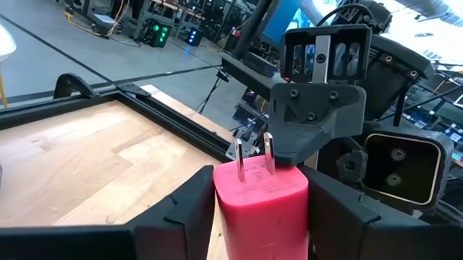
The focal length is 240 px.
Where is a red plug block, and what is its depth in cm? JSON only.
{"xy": [262, 191], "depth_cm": 8.5}
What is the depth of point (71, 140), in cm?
35.8
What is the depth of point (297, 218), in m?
0.086
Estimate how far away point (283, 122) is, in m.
0.132
